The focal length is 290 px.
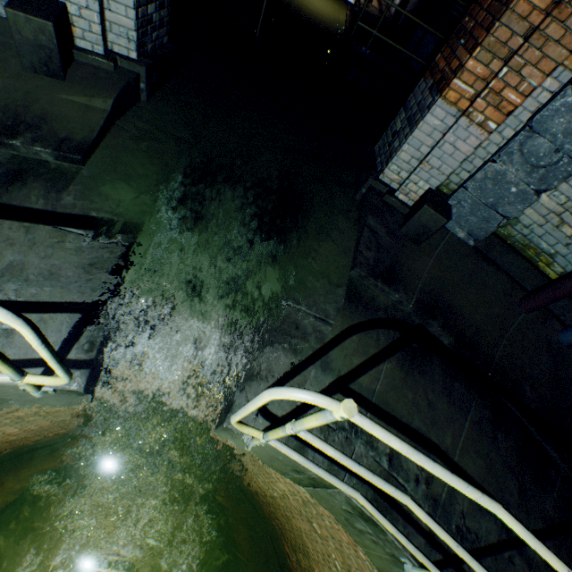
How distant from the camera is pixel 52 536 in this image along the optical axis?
343 inches

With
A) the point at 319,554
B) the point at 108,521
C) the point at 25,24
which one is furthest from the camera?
the point at 108,521

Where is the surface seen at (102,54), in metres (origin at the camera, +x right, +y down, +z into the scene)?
(-1.97, -2.48, 3.07)

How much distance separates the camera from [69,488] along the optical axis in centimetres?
912

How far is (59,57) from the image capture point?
2.67 metres

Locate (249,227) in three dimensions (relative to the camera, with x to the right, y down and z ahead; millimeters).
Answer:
(-426, -690, 3369)

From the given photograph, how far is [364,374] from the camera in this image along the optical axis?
265 centimetres

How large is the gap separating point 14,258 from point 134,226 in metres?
0.88

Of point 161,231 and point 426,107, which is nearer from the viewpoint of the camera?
point 161,231

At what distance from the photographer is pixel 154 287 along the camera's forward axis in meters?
2.65

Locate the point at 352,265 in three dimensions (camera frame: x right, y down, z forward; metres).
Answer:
(0.77, -0.23, 3.31)

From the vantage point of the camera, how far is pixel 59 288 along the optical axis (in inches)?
82.4

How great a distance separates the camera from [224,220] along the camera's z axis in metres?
3.28

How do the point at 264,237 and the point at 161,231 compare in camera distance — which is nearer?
the point at 161,231

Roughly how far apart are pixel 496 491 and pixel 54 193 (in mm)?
4635

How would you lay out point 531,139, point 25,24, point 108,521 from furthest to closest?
1. point 108,521
2. point 531,139
3. point 25,24

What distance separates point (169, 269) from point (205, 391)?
3.90ft

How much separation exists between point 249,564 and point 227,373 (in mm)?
9119

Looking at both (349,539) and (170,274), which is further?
(349,539)

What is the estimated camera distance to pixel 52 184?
2.47 m

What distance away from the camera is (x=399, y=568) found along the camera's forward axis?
2197 mm

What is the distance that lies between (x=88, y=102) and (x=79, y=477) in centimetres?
1134

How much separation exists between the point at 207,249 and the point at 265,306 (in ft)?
2.77
